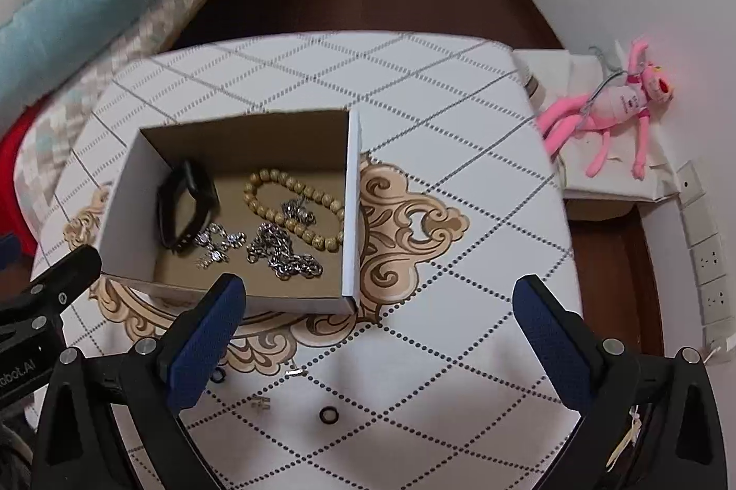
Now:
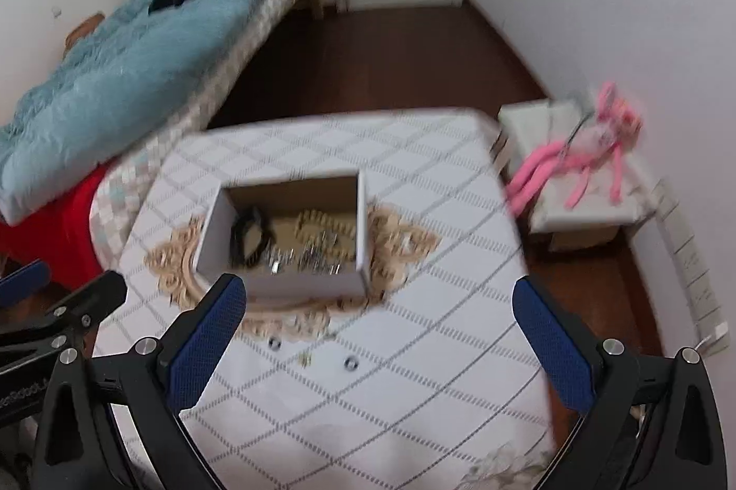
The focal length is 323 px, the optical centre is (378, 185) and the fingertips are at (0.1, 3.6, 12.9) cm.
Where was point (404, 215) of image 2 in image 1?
[415, 176]
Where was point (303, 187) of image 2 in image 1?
[265, 127]
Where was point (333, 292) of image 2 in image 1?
[303, 310]
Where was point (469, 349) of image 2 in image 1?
[499, 397]
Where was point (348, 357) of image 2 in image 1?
[325, 404]
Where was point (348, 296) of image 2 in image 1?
[325, 313]
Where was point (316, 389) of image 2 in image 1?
[280, 443]
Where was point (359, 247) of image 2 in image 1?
[347, 238]
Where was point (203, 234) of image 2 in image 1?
[111, 199]
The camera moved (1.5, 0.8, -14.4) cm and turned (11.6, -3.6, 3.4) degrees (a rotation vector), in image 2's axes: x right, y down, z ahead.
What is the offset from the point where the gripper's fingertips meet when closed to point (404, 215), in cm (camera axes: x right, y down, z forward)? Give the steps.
In image 1: (415, 176)
Lens distortion: small
With the camera's turn undone = (415, 176) rotated by (-11.6, 3.6, -3.4) degrees = (438, 239)
Parallax in x = 438 − 404 = 34 px
Pixels from centre = 438 − 378 = 60 px
Depth = (focal length × move right − pixels from centre × move ahead) / parallax = (323 × 1.5 − 60 × (-14.4)) / 34 = (484.5 − (-864)) / 34 = 1348.5 / 34 = 39.7 cm
Right of the camera = (x − centre x) × depth / focal length = (404 − 378) × 39.7 / 323 = 3.2 cm
Down from the camera = (y − centre y) × depth / focal length = (215 − 185) × 39.7 / 323 = 3.7 cm
Offset = (right, down, depth) − fingertips = (3.2, 3.7, 39.7) − (0.1, 3.6, 12.9) = (3.1, 0.1, 26.8) cm
Between the fingers? no
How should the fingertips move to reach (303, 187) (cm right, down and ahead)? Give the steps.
In image 1: (265, 127)
Lens distortion: too large to triangulate
Depth ≈ 36.8 cm
Right of the camera ≈ -8.7 cm
Down from the camera ≈ 0.2 cm
Offset = (right, down, depth) − fingertips = (-8.7, 0.2, 36.8) − (0.1, 3.6, 12.9) = (-8.8, -3.4, 23.9) cm
Between the fingers? no
